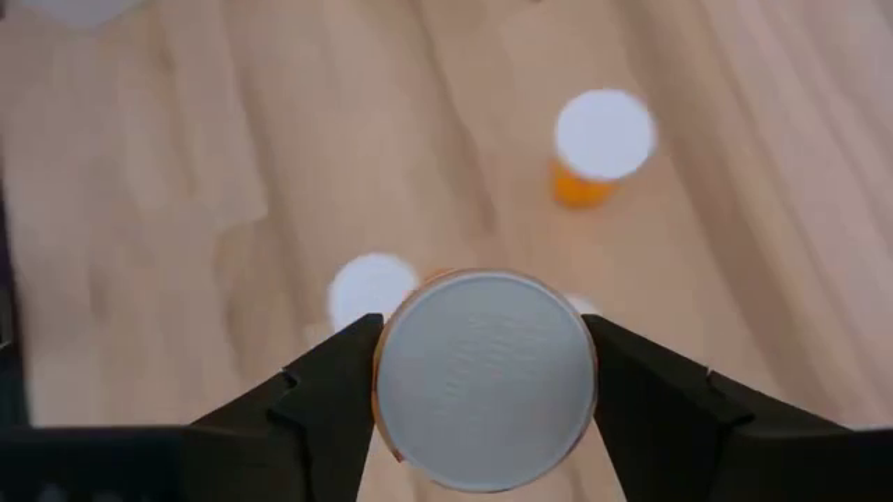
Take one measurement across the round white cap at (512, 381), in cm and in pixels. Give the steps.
True size ≈ 4.4 cm
Edge pixels: (377, 381), (595, 381)
Size in the image = 595 - 377 = 218 px
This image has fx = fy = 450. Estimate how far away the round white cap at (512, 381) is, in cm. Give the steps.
Depth = focal length * true size / size in the image = 450 * 4.4 / 218 = 9.1 cm
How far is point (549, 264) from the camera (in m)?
0.271
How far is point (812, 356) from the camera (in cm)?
24.6
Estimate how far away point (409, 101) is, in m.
0.305
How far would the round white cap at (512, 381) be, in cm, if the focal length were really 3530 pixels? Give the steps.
Depth = focal length * true size / size in the image = 3530 * 4.4 / 218 = 71.2 cm
